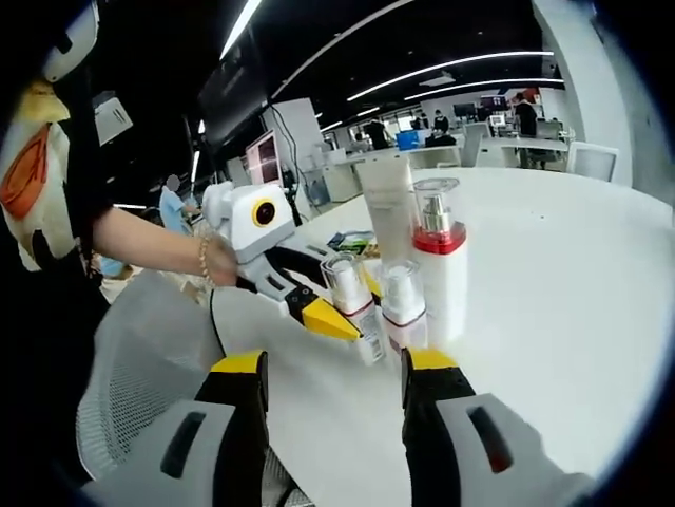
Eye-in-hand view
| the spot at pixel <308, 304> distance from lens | 7.0 inches. |
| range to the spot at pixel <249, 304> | 16.2 inches. |
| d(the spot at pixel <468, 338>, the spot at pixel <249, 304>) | 14.9 inches. |
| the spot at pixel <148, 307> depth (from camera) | 10.5 inches. |
